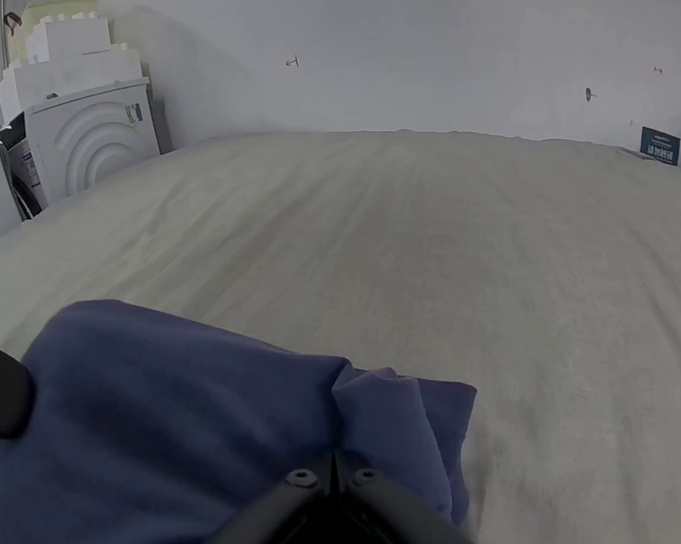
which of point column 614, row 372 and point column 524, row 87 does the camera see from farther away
point column 524, row 87
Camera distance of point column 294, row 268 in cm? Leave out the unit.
24.9
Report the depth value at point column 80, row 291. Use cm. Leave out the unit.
25.9
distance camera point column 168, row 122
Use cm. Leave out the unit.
126.6
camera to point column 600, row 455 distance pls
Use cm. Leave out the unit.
10.1
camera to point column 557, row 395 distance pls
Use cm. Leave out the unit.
13.2
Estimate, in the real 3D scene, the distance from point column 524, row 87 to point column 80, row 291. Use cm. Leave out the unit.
116.9
